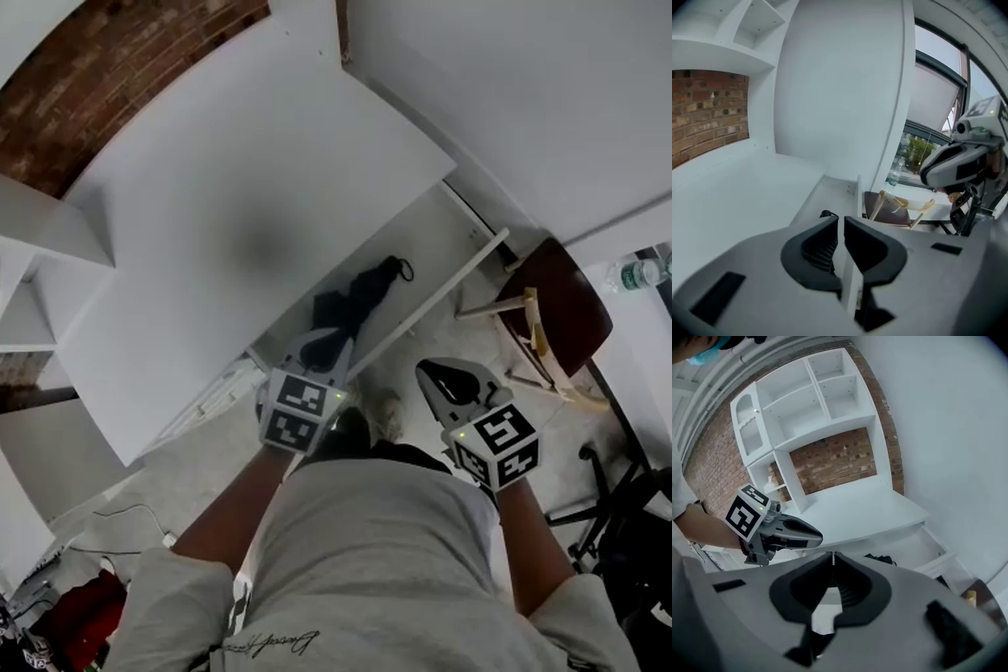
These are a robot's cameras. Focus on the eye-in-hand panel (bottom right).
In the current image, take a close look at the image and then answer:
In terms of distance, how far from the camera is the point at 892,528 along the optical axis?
1.153 feet

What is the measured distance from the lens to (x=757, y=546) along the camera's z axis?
13.4 cm

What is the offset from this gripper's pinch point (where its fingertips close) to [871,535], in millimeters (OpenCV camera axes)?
(136, 68, 256)

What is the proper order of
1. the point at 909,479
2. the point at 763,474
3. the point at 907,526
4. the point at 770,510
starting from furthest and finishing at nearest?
the point at 909,479 → the point at 763,474 → the point at 907,526 → the point at 770,510

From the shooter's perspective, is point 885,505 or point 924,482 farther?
point 924,482

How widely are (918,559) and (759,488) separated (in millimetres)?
1074

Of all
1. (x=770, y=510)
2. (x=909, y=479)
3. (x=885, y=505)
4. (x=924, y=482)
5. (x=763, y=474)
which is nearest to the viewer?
(x=770, y=510)

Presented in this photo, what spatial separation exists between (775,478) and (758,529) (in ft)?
3.289

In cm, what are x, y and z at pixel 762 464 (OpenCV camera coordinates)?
(-67.6, -34.5, 68.8)

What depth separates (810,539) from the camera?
0.179m

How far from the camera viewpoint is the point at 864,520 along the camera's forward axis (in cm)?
45.8

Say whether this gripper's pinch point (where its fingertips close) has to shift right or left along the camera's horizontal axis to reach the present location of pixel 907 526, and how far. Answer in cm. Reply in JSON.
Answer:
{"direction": "right", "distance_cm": 27.9}

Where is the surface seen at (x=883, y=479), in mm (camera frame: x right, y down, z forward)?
(349, -198, 763)

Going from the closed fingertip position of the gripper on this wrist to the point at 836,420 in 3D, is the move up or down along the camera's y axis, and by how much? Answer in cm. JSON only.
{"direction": "up", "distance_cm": 54.9}

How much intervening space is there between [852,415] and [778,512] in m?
0.651

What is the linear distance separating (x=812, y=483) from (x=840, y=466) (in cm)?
32.5

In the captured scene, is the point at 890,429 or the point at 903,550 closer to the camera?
the point at 903,550

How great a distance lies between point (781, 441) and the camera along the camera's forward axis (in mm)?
632

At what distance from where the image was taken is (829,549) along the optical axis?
1.530 ft

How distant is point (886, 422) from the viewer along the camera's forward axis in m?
0.738

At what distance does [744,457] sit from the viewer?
20.61 inches

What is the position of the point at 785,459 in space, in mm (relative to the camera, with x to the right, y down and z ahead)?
(-424, -358, 677)

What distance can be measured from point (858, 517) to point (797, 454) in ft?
2.645

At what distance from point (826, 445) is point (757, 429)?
1.895 feet

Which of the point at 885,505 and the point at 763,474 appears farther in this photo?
the point at 763,474

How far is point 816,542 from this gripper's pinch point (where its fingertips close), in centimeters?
8.9

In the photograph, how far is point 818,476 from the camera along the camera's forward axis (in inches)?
36.70
